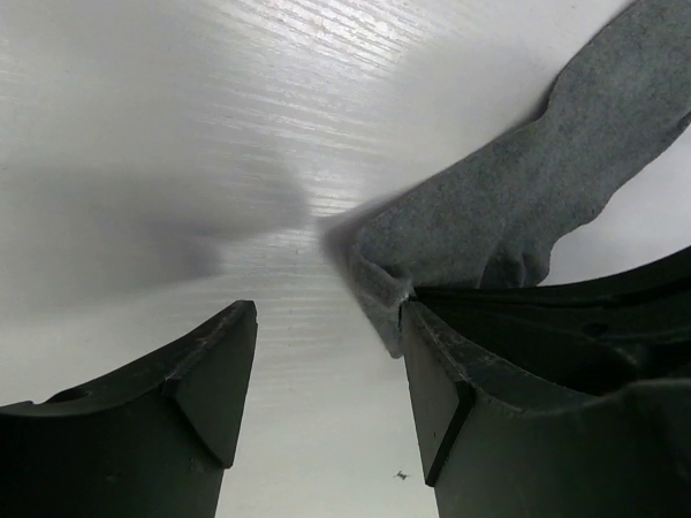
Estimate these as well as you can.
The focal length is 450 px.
(1) How far is pixel <662, 182> from where the picture was taken?
Solution: Pixel <662, 182> sits about 266 millimetres away.
(2) I need the depth offset of pixel <274, 347> relative to pixel <286, 199>, please.
Solution: Estimated 29 millimetres.
(3) What depth would a depth sensor at the camera report for pixel <53, 315>?
Solution: The camera is 143 millimetres from pixel <53, 315>.
(4) Give me the depth of pixel <571, 227>.
Solution: 241 millimetres, roughly.
(5) Going by depth from the camera, is pixel <521, 210> the nearer one relative to pixel <54, 229>? (Y/N)
Solution: N
(6) How far would I have to move to get from pixel <571, 227> to pixel <286, 199> in a straight line?
Solution: About 164 millimetres.
(7) What is the true 3D distance from pixel <521, 210> to pixel <53, 315>?
Solution: Best guess: 199 millimetres.
